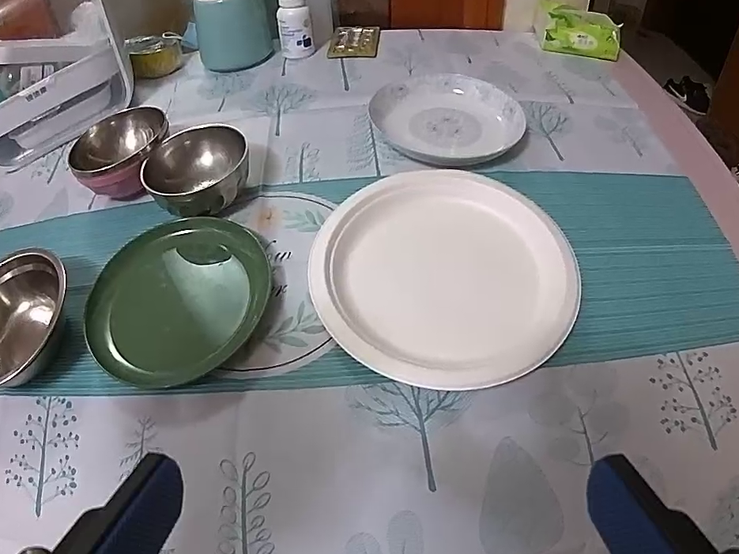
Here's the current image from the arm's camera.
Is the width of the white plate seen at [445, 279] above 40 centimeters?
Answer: No
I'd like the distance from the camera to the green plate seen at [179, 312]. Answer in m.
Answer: 0.386 meters
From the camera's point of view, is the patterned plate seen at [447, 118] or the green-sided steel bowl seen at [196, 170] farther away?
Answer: The patterned plate
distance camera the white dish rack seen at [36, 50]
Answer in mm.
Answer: 423 millimeters
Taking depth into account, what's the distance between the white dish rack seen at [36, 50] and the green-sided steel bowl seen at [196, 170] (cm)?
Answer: 31.7 centimeters
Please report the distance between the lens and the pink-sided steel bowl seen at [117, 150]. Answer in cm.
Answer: 46.3 centimeters
